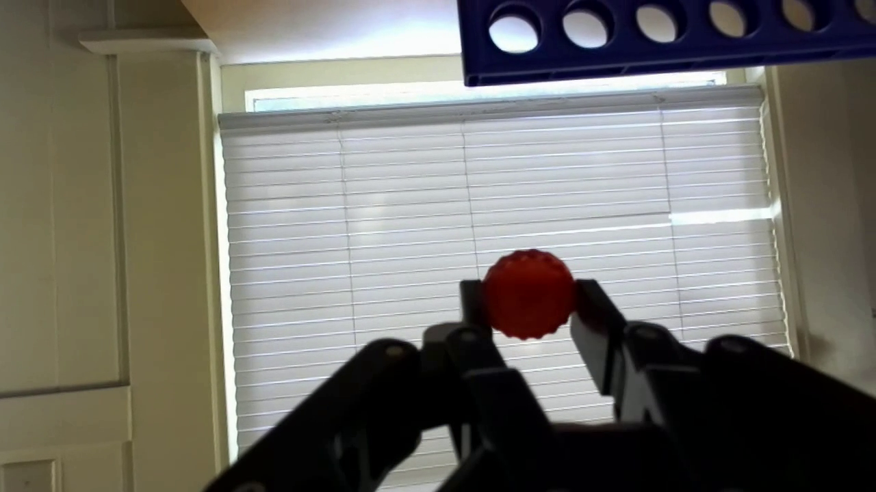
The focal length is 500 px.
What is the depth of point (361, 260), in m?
0.766
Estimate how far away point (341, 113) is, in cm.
77.4
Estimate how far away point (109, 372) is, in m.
0.716
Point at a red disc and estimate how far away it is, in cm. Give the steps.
Location: (527, 282)
Opposite edges: (526, 251), (532, 337)
Span in pixels = sqrt((532 - 526)^2 + (337 - 251)^2) = 86 px
Actual span ≈ 2.8 cm
Depth = focal length * actual span / span in pixels = 500 * 2.8 / 86 = 16.3 cm
